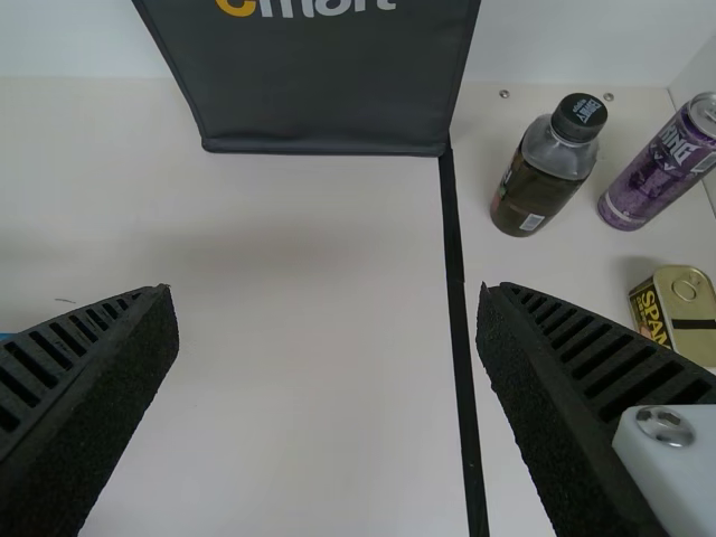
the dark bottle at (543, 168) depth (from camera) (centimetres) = 39.2
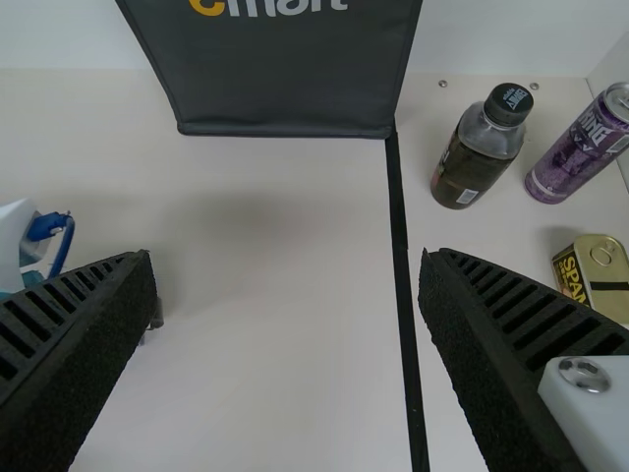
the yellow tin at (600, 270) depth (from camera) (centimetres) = 41.6
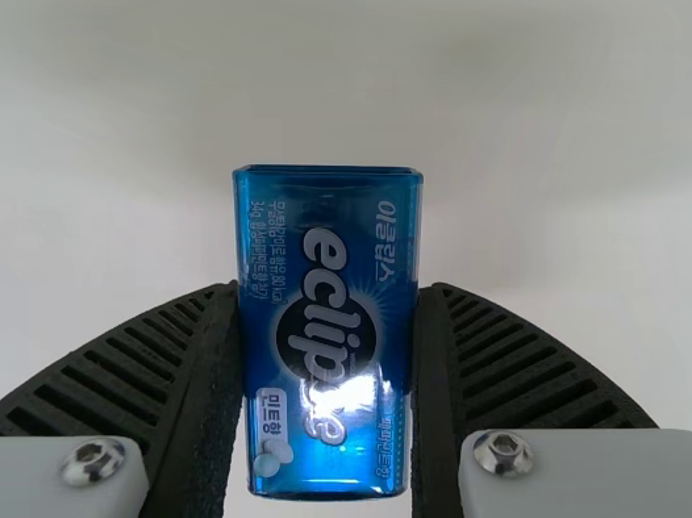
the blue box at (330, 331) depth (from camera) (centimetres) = 10.7
